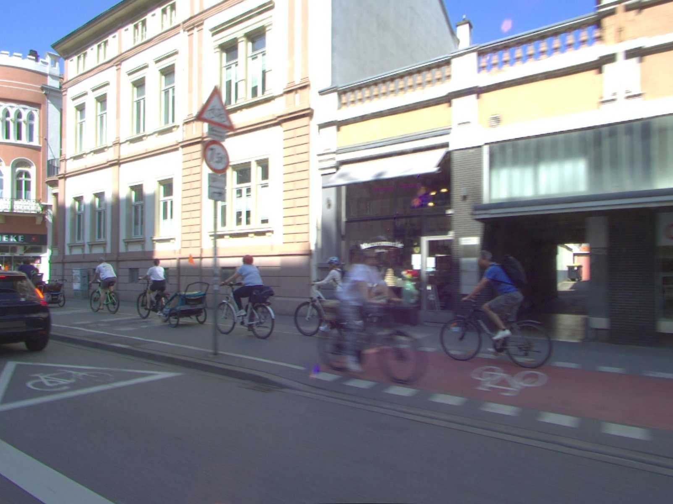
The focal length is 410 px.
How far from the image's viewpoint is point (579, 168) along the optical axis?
8.37 meters

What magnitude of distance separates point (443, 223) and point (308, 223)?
6.11 m

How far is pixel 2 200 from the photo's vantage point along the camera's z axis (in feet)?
101

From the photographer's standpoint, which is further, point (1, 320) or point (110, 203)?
point (110, 203)

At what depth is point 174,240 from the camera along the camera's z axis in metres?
16.3

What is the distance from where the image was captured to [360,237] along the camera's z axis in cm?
1343

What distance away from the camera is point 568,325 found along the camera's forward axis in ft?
34.2

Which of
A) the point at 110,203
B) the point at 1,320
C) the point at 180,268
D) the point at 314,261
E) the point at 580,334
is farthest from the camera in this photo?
the point at 110,203

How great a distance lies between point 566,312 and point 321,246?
851cm

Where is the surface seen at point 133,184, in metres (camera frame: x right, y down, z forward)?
(-8.57, -2.75, 18.19)

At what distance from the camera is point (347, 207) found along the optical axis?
1253 centimetres

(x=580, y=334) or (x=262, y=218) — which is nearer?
(x=580, y=334)

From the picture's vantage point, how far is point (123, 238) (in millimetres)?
18447

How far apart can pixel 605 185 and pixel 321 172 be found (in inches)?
282

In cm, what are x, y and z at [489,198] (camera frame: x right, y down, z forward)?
(347, -116, 913)

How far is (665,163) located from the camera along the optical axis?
8.00 metres

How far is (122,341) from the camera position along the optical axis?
8.61 metres

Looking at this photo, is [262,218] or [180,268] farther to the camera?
[180,268]

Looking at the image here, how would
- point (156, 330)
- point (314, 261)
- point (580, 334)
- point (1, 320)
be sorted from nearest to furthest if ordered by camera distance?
point (1, 320)
point (580, 334)
point (156, 330)
point (314, 261)

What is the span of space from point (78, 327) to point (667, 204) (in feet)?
41.6

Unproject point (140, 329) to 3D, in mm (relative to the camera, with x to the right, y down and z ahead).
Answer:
(-4656, 1795, 10165)

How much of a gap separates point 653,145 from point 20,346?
1291cm

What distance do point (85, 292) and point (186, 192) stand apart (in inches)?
316
